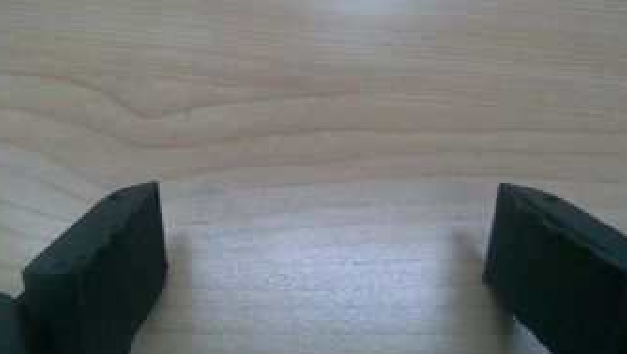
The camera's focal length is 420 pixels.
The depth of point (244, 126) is 0.123 m.
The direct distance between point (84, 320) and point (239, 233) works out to 0.051 m.
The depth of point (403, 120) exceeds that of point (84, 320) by 0.069 m.
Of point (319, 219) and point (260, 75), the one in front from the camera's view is point (319, 219).
